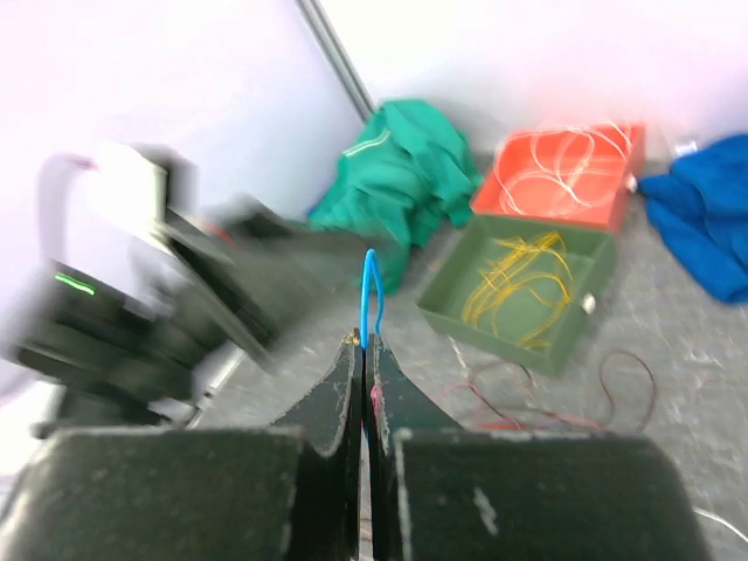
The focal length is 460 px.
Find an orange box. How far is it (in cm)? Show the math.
Position in the image: (569, 174)
Opposite edges: (497, 161), (635, 179)
Apparent size = √((635 − 497)² + (179 − 161)²) = 139 px
Actual size ≈ 20.3 cm
Distance from the camera = focal length × actual size / apparent size = 460 × 20.3 / 139 = 67.2 cm
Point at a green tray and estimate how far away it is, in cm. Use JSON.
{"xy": [452, 289], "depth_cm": 67.7}
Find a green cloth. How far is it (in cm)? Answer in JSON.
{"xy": [409, 174], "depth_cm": 71.3}
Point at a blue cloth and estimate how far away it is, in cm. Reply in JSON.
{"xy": [697, 203], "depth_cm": 55.2}
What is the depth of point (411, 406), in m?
0.09
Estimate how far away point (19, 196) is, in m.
0.61
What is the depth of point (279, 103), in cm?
85.0
